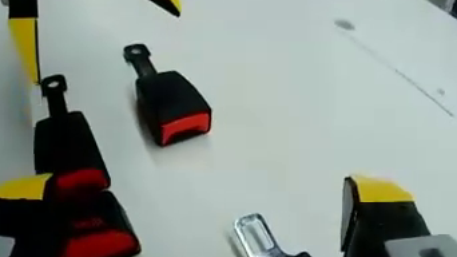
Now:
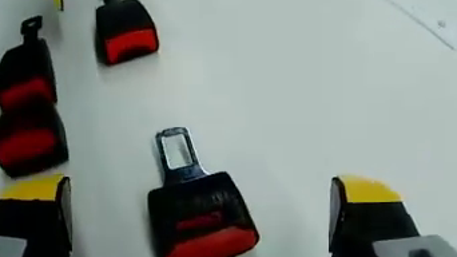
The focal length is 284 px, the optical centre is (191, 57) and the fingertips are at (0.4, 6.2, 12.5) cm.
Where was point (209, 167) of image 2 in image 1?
[288, 249]
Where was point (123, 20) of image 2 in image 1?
[172, 98]
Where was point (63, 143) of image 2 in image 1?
[133, 238]
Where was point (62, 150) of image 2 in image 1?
[134, 247]
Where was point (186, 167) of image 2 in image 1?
[268, 251]
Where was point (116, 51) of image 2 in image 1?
[170, 133]
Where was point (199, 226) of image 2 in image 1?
out of view
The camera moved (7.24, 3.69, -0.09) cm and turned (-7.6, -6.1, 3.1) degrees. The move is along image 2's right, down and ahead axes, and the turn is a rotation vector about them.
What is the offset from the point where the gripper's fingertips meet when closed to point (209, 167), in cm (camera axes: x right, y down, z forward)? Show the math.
Match in image 1: (288, 249)
Lens distortion: too large to triangulate
Estimated depth ≈ 16.5 cm
Right of the camera ≈ 1.1 cm
Down from the camera ≈ 6.8 cm
Offset = (right, down, depth) - fingertips = (1.1, 6.8, 16.5) - (0.4, 6.2, 12.5) = (0.7, 0.6, 4.0) cm
Between the fingers? no
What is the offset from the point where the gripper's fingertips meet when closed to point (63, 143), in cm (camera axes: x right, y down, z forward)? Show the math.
Match in image 1: (133, 238)
Lens distortion: too large to triangulate
Estimated depth ≈ 16.5 cm
Right of the camera ≈ -8.3 cm
Down from the camera ≈ 5.6 cm
Offset = (right, down, depth) - fingertips = (-8.3, 5.6, 16.5) - (0.4, 6.2, 12.5) = (-8.7, -0.6, 4.0) cm
Between the fingers? no
